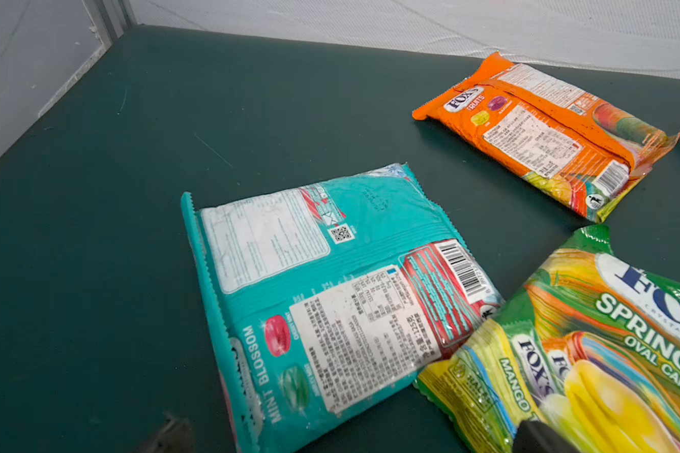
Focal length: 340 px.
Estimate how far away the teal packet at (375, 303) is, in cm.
16.8
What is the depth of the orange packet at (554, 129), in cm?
27.6
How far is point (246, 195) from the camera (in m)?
0.23
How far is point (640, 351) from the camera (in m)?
0.16
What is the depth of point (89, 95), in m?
0.29
